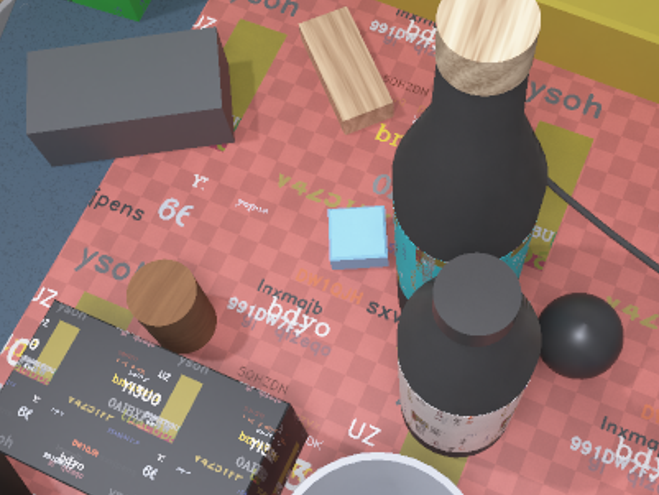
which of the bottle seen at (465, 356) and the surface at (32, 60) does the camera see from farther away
The surface at (32, 60)
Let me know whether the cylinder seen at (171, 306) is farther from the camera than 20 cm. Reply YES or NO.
YES
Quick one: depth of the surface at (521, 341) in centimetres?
32.3 cm
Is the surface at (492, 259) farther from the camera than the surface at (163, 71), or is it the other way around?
The surface at (163, 71)
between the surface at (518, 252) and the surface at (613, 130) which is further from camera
The surface at (613, 130)
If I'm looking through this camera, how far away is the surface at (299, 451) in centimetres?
44.0 cm
